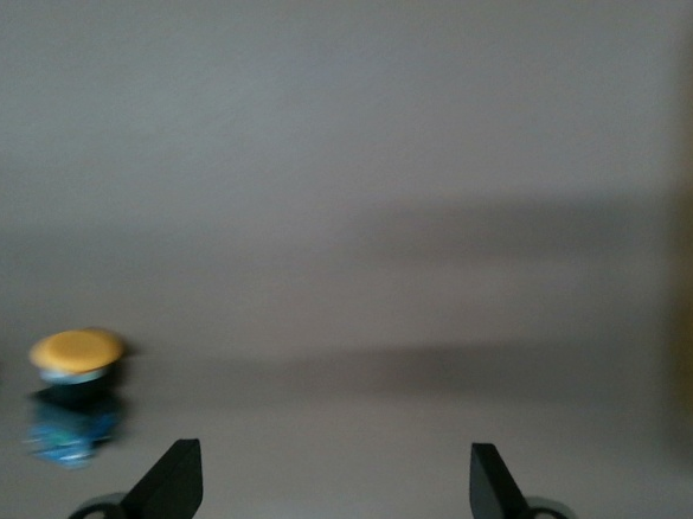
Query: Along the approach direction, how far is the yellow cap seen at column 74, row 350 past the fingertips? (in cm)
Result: 10.3
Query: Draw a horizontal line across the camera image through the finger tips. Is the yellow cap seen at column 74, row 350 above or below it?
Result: above
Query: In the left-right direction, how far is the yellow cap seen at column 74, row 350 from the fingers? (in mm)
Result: 160 left
